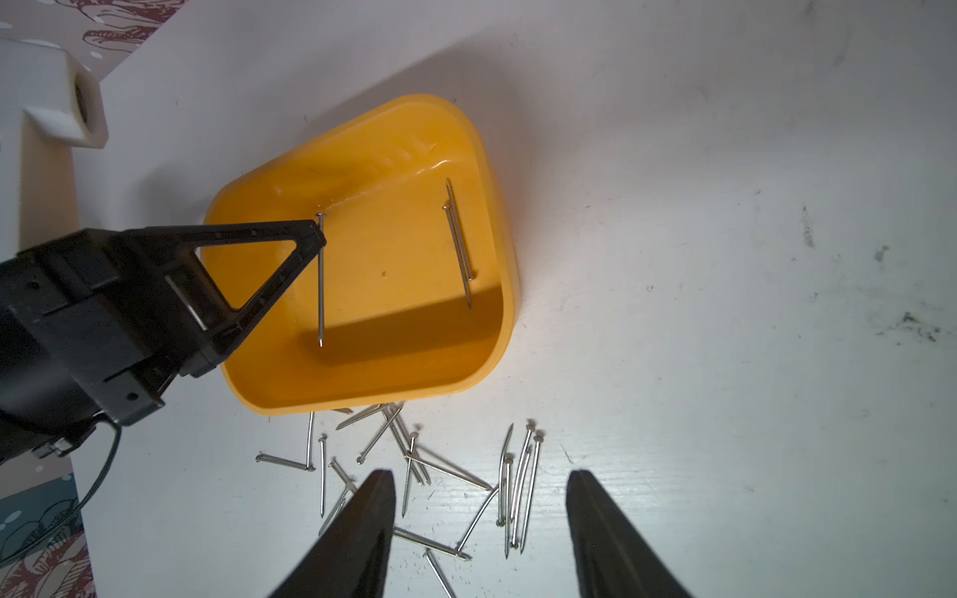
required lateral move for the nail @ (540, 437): right
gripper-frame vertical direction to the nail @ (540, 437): down
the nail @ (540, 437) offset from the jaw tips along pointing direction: 4 inches
